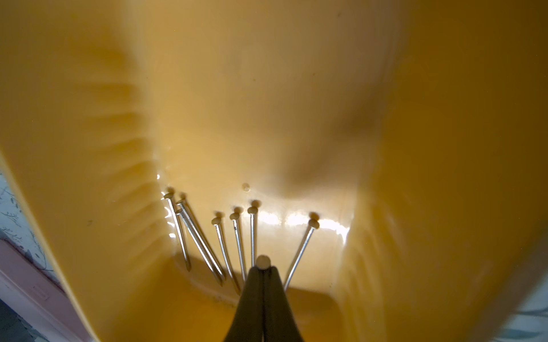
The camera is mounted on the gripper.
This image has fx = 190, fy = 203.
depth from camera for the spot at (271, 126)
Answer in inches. Close to 4.0 in.
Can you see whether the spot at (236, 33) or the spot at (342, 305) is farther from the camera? The spot at (342, 305), I'd say.
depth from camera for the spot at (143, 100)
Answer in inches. Looks like 4.7 in.
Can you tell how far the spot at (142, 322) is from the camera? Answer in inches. It's roughly 5.8 in from the lens.
